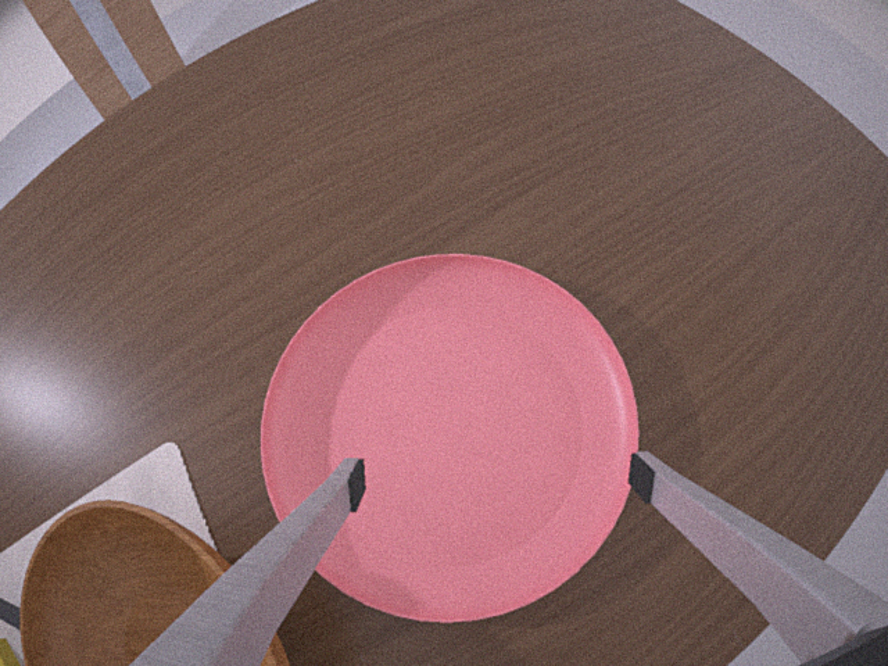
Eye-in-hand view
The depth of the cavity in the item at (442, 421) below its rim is 23 millimeters.
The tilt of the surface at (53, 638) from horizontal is 60°.
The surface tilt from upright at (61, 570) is 28°.
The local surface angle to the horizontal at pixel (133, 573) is 33°.
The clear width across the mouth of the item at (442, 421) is 249 millimeters.
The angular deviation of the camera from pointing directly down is 25°.
